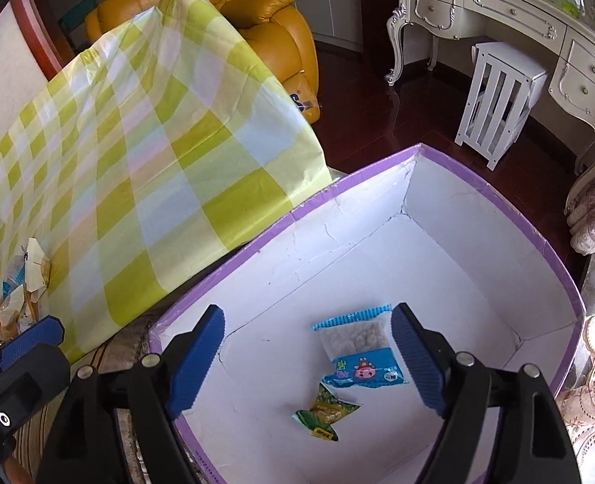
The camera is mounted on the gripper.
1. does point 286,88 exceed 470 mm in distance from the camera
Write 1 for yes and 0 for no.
1
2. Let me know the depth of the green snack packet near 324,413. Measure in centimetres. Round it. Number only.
20
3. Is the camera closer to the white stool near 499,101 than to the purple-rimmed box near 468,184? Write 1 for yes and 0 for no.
0
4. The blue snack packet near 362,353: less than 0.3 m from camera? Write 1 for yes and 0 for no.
1
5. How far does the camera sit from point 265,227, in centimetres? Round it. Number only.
18
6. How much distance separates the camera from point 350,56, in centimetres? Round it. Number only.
147
